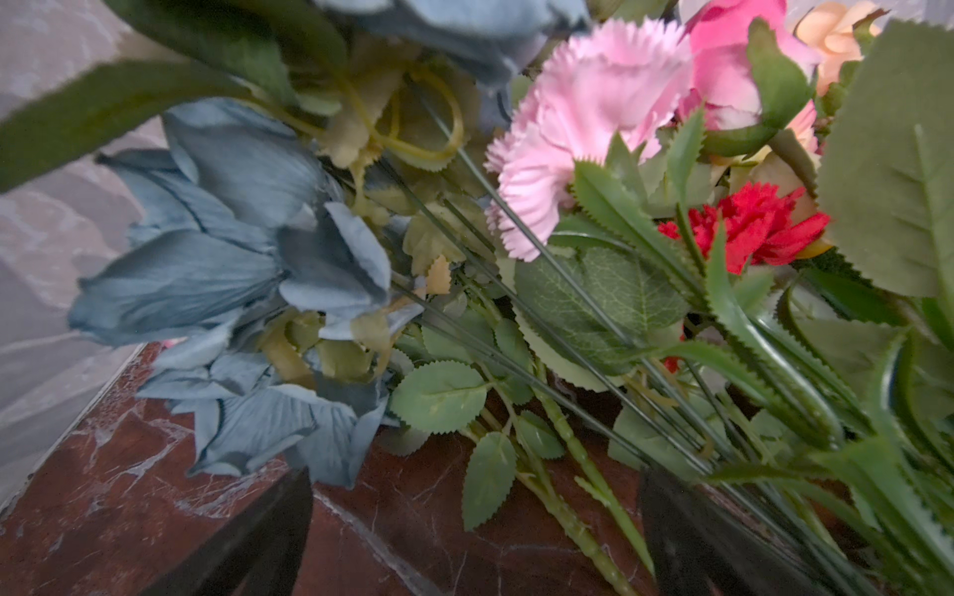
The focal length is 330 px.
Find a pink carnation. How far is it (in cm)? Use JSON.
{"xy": [614, 81], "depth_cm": 8.1}
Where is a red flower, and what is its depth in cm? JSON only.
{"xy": [753, 212], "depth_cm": 10.4}
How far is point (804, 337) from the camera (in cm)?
11.8
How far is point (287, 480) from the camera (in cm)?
8.7
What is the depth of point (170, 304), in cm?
8.8
